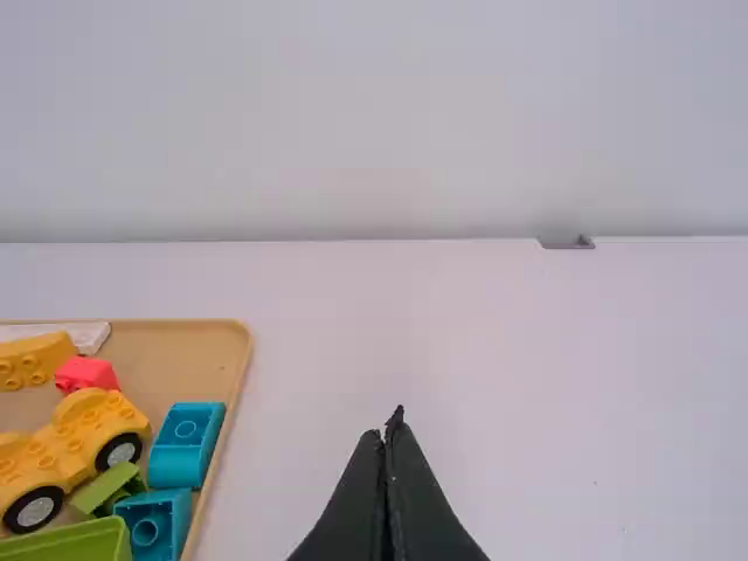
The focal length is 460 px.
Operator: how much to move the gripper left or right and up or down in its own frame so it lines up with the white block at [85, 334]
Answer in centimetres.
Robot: 25.8 centimeters to the left; 13.8 centimeters down
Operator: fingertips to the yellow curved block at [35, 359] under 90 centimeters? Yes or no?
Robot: Yes
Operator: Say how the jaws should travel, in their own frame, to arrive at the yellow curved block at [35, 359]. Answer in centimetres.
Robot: 26.7 centimeters to the left; 13.0 centimeters down; 21.5 centimeters forward
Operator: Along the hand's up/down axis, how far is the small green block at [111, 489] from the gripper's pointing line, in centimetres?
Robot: 14.0 centimeters down
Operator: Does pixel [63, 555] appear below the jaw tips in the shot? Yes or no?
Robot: Yes
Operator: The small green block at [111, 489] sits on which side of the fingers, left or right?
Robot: Left
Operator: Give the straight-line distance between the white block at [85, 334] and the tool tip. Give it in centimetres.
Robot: 39.2 centimeters
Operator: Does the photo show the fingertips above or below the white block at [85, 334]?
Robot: Below
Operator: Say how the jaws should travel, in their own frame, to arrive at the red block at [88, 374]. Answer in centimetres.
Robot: 21.3 centimeters to the left; 12.8 centimeters down; 19.3 centimeters forward
